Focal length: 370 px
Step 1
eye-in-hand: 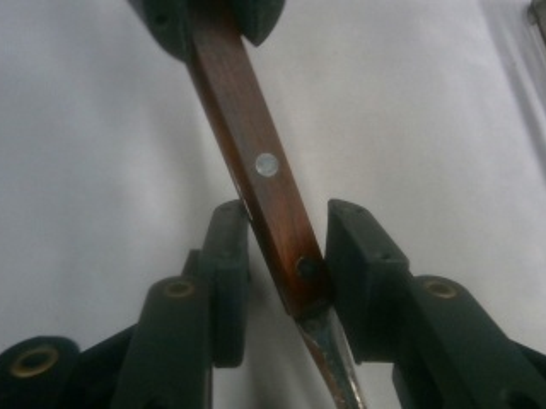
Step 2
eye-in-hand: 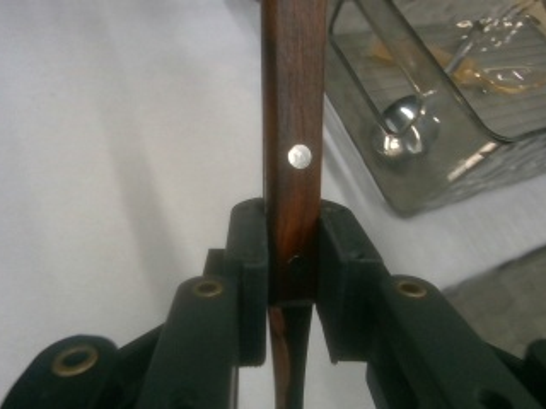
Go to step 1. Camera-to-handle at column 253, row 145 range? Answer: 78 millimetres.
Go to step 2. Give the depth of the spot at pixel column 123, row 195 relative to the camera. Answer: 183 millimetres.
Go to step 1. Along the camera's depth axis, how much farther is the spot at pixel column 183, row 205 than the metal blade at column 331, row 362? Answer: 37 millimetres.
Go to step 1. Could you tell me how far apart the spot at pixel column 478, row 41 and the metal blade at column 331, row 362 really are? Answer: 164 millimetres.
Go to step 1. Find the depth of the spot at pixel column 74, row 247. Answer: 106 millimetres.
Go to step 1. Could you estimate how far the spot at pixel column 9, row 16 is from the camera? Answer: 123 millimetres.
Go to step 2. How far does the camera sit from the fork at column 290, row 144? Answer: 80 millimetres.
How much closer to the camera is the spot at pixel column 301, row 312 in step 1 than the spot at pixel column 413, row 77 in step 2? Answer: 96 millimetres.
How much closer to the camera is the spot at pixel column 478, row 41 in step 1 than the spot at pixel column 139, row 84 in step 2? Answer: 44 millimetres.
